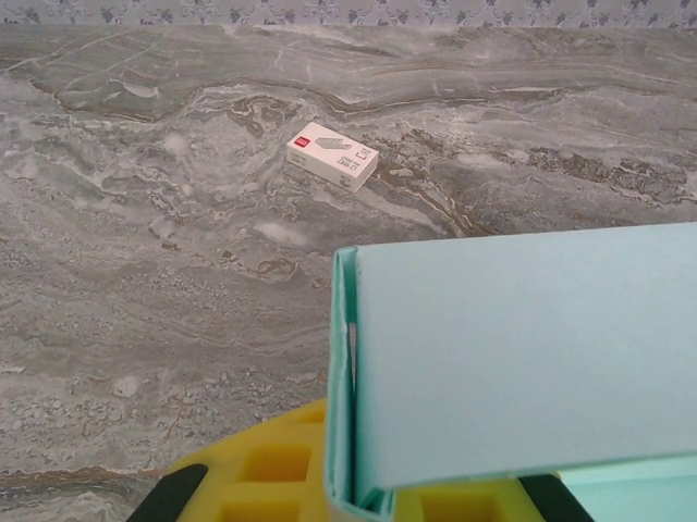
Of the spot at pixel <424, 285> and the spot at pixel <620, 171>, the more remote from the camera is the spot at pixel <620, 171>.
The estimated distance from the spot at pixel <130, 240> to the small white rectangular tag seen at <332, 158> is 13.2 cm.
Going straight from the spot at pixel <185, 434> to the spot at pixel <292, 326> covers 7.0 cm.
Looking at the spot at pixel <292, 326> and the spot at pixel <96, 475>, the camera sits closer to the spot at pixel <96, 475>.
